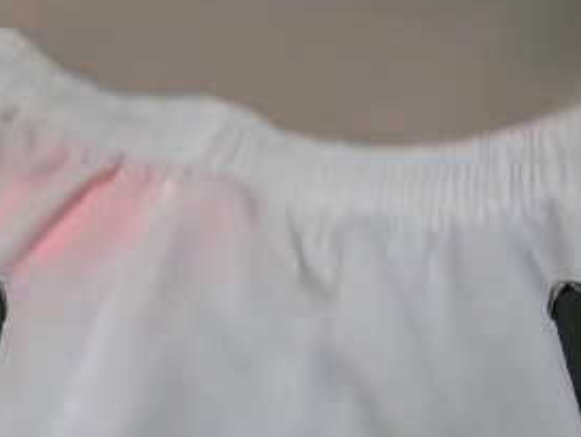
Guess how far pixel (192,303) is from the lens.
21.8cm
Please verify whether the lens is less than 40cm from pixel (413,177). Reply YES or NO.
YES
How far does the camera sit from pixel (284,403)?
19.6cm
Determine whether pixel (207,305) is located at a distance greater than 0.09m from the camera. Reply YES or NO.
YES
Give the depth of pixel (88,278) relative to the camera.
22.3cm
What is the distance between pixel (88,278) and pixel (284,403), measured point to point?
6.5cm
